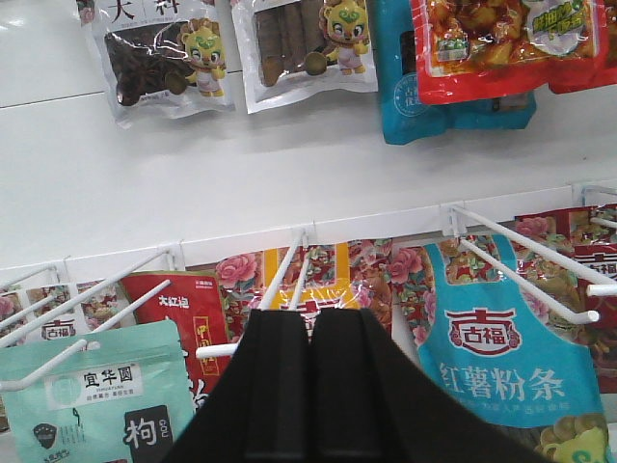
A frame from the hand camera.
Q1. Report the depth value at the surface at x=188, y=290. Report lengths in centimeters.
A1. 50.6cm.

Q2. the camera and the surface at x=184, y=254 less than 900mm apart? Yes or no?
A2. Yes.

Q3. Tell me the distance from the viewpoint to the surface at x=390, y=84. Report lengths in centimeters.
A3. 48.0cm.

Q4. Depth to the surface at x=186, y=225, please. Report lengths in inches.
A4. 22.0in.

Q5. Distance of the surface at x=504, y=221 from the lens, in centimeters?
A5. 52.5cm.

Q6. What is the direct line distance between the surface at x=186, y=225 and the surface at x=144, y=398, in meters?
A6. 0.240m.

